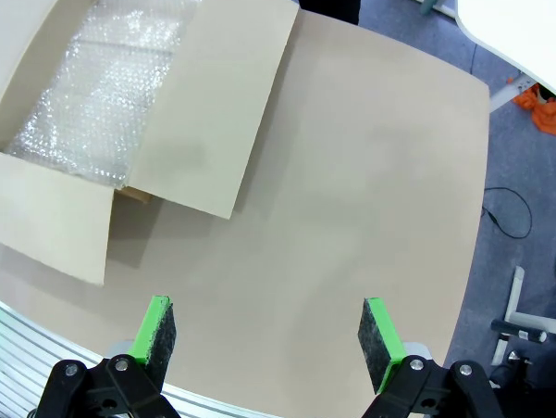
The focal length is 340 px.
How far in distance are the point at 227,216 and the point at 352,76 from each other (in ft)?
0.920

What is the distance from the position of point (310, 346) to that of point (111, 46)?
535 mm

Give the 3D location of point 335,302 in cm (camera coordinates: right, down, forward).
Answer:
(7.5, 12.2, 42.4)

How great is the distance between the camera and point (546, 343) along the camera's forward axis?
4.486ft

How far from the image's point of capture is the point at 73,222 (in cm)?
31.6

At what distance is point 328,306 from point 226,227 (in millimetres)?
169

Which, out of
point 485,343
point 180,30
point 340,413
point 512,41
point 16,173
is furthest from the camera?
point 485,343

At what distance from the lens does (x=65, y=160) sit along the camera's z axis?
0.423m

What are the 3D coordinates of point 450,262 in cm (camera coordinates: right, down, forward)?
(25.1, 7.7, 44.0)

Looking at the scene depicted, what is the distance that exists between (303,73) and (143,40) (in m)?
0.256

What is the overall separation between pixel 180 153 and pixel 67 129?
0.230 meters

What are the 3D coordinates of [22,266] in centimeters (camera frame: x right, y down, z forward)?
(-39.4, 8.6, 40.7)

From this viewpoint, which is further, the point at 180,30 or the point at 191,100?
the point at 180,30

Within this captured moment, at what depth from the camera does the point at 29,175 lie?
0.315m

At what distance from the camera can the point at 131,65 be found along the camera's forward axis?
0.448 meters

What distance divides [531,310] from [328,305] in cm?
169.6

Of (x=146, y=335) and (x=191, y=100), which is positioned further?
(x=191, y=100)

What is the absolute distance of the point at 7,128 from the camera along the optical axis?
1.217ft

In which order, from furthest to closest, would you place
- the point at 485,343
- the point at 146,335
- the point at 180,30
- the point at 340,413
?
the point at 485,343 > the point at 180,30 > the point at 340,413 > the point at 146,335

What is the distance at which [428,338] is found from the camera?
0.422 m

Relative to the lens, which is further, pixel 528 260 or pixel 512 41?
pixel 528 260

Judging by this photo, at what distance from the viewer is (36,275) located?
1.333 ft

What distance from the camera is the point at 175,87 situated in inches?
13.98
